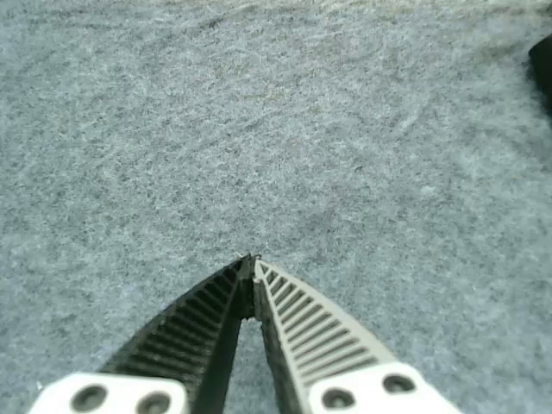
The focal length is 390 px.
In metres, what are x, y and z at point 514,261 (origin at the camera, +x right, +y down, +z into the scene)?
(0.081, 0.019, 0.132)

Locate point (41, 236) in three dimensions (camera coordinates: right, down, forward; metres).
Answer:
(-0.093, 0.012, 0.156)

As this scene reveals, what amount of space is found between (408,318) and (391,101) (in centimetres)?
7.9

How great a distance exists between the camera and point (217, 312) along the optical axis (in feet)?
0.337

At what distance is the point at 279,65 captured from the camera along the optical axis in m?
0.156

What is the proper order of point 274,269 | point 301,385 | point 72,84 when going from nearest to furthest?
point 301,385, point 274,269, point 72,84

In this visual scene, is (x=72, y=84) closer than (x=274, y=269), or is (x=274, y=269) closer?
(x=274, y=269)

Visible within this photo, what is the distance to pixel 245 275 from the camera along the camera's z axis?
12.0cm

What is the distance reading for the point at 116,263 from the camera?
14.9 centimetres

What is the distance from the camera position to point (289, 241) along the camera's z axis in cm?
14.3

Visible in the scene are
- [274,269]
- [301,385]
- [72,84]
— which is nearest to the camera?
[301,385]

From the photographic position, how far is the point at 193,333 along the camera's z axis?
0.093 meters

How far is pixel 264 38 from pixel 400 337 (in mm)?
125

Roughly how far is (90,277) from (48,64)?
0.316 ft

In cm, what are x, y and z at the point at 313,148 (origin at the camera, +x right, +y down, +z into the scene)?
(1.4, -2.2, 14.8)

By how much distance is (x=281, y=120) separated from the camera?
5.97 inches

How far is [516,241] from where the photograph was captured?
0.133m

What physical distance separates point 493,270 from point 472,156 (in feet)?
0.133

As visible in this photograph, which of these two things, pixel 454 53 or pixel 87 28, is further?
pixel 87 28

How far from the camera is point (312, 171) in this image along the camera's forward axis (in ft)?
0.480

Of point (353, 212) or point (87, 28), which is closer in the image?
point (353, 212)

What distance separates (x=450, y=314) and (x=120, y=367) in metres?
0.104

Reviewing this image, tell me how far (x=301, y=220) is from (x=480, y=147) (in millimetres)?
69
